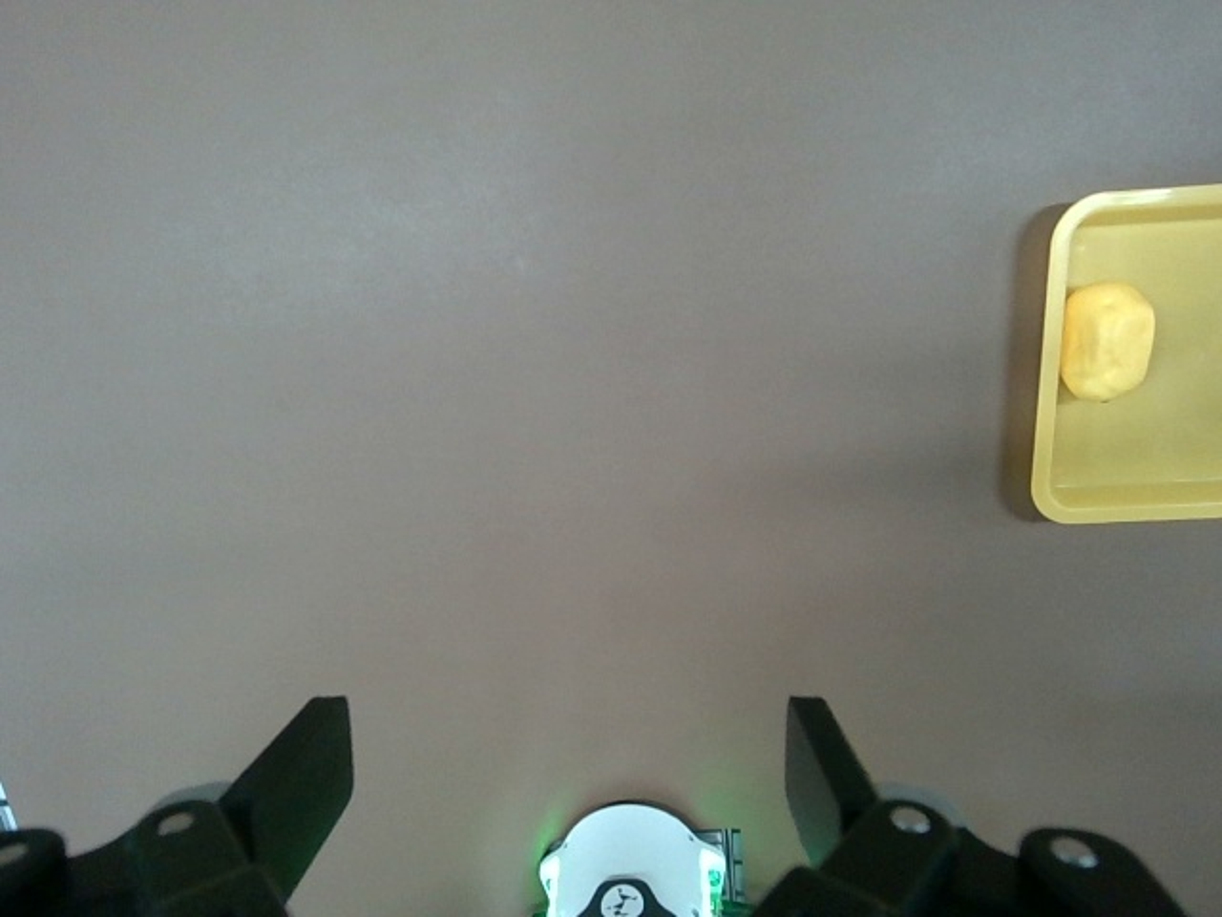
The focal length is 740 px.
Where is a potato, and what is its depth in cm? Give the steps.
Location: (1106, 342)
Edges: (1103, 400), (1112, 284)
Apparent size = sqrt((1112 - 1103)^2 + (400 - 284)^2) = 116 px
True size: about 8.9 cm
Distance = focal length * true size / apparent size = 740 * 8.9 / 116 = 56.8 cm
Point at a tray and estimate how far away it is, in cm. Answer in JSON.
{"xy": [1125, 503], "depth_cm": 61.4}
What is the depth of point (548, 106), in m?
0.575
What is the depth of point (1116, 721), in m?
0.674
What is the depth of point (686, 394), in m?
0.625
